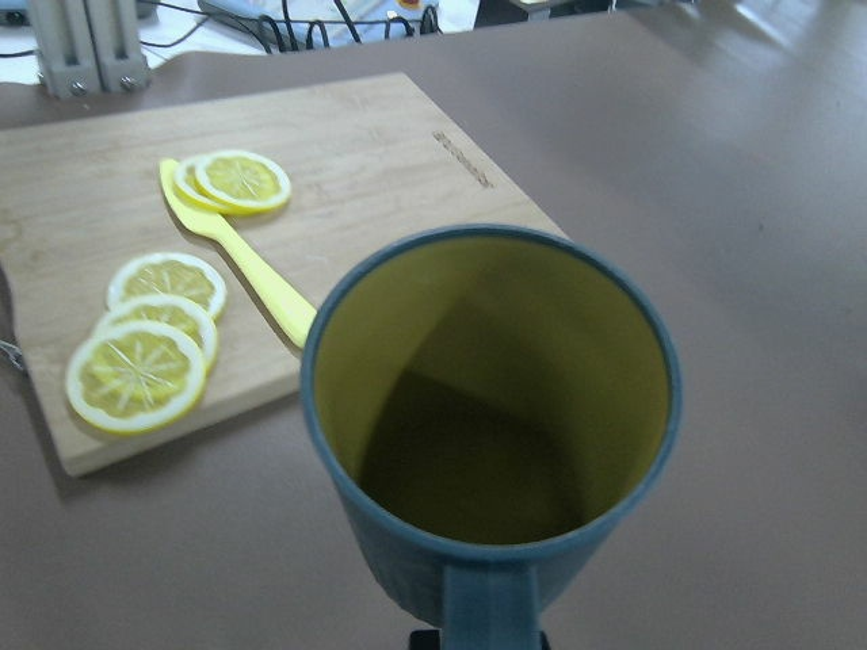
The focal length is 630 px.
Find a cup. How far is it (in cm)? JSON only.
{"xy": [522, 480], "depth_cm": 18.6}
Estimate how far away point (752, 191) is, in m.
0.568
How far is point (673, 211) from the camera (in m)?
0.520
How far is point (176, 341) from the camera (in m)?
0.303
